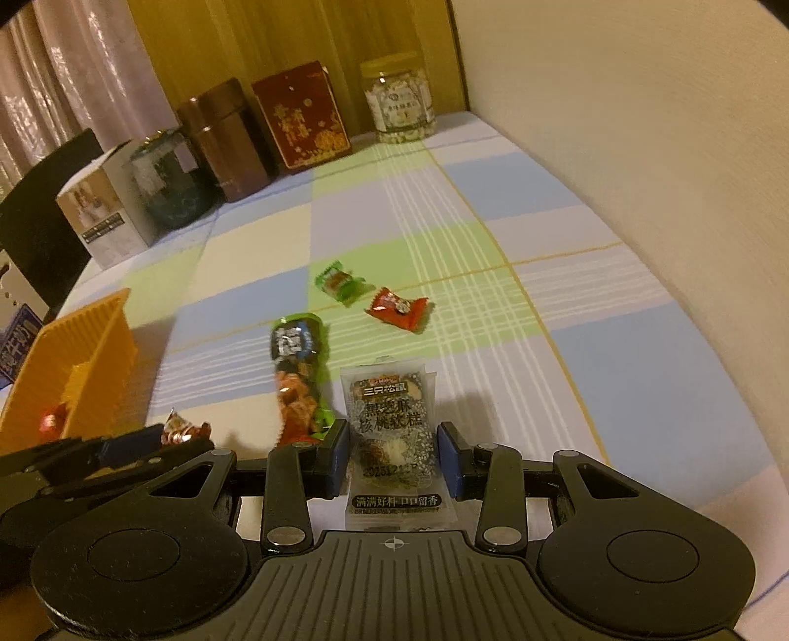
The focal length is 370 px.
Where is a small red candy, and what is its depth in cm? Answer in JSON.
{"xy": [395, 310], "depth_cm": 26.8}
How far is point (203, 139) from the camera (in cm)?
44.9
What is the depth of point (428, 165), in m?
0.446
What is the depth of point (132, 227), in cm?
48.6
